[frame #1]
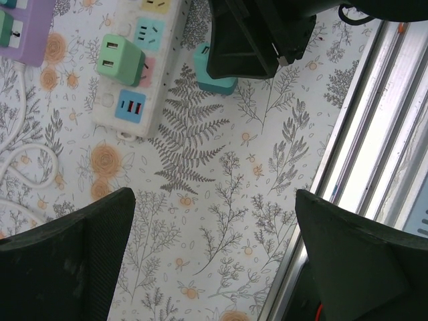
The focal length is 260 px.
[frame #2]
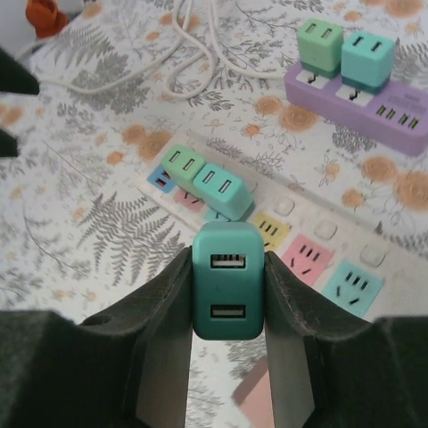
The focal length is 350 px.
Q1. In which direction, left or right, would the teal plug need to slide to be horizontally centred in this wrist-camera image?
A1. left

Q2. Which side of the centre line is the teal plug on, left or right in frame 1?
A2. left

